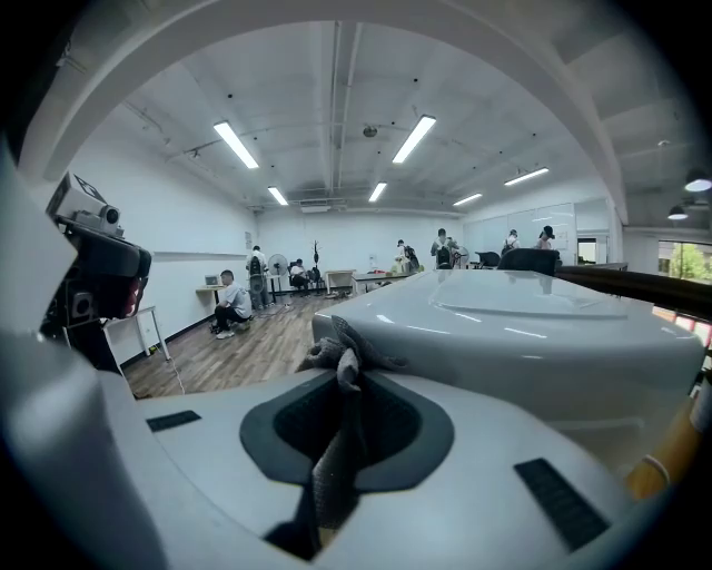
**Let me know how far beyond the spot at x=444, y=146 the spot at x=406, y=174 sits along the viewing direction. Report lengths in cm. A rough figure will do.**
From the camera, the spot at x=406, y=174 is more distant than the spot at x=444, y=146 by 133 cm.

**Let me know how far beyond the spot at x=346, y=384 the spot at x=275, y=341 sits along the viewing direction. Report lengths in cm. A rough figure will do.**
From the camera, the spot at x=275, y=341 is more distant than the spot at x=346, y=384 by 216 cm.

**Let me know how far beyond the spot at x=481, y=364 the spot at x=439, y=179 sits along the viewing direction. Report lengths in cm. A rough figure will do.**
From the camera, the spot at x=439, y=179 is more distant than the spot at x=481, y=364 by 437 cm.

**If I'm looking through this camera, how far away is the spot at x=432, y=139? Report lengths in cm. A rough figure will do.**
The camera's distance to the spot at x=432, y=139 comes out to 275 cm.

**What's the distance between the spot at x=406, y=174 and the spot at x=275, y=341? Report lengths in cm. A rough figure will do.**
The estimated distance from the spot at x=275, y=341 to the spot at x=406, y=174 is 518 cm.

